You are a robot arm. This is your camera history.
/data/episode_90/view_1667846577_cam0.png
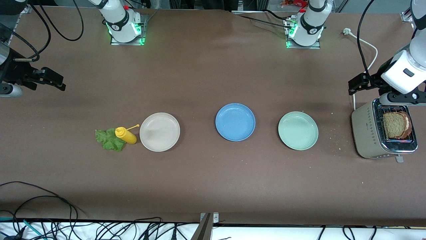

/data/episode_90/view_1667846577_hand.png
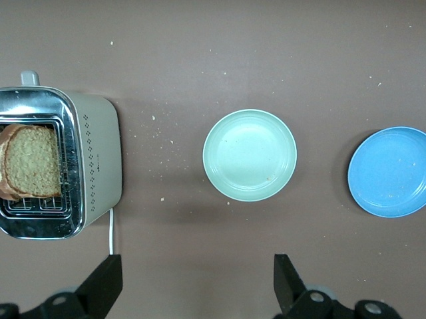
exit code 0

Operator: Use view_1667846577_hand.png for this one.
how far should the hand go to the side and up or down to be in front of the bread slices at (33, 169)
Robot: 10.1 inches left, 1.3 inches up.
